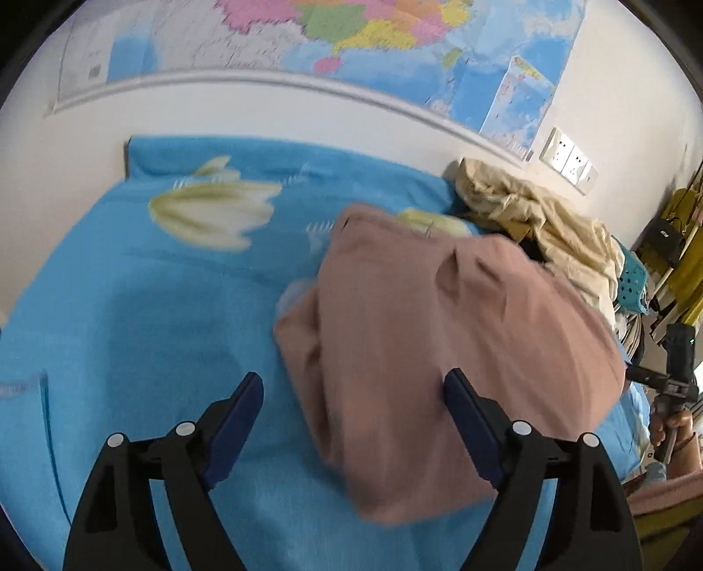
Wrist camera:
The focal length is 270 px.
Along the viewing direction, how far away is point (x=230, y=439)? [centimetres] Number only. -> 7.4
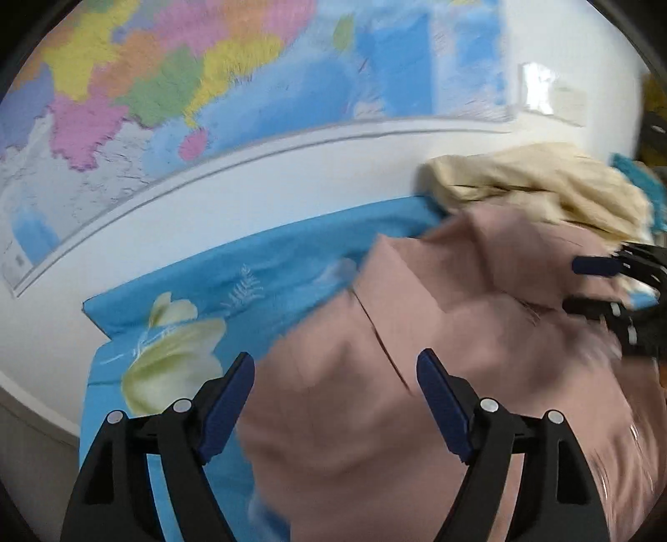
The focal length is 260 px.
Along the viewing direction, how far away is point (x=347, y=105)? [centimetres] Number only. -> 22.5
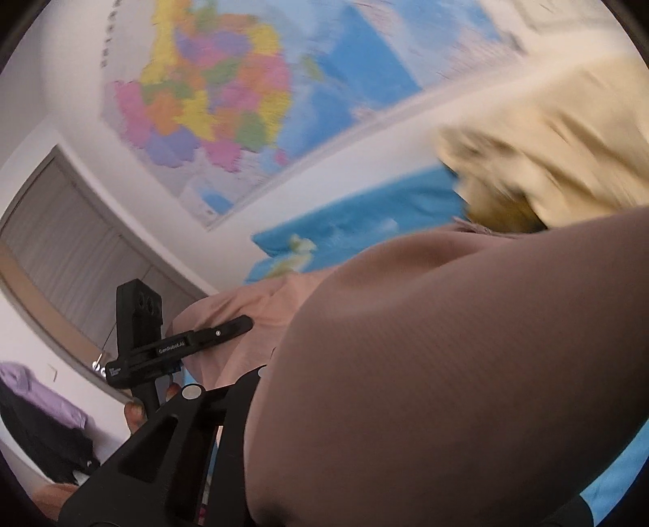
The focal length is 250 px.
Along the viewing direction, how far away is point (x=243, y=125)? [centimetres] Number only. -> 37.8
